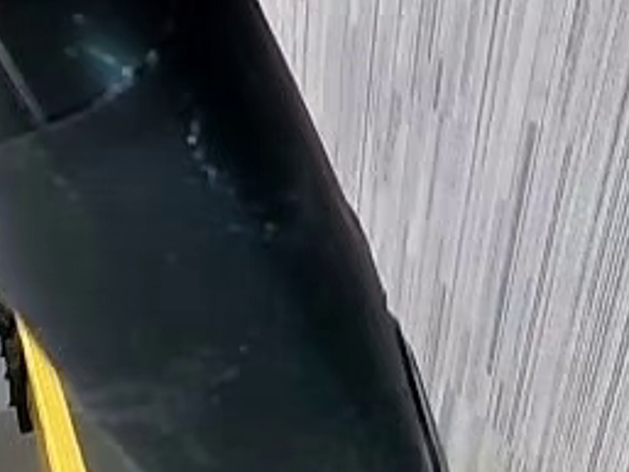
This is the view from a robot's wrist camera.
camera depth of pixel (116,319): 6 cm
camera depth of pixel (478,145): 105 cm
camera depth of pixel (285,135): 6 cm
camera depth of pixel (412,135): 119 cm
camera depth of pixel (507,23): 94 cm
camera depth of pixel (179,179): 6 cm
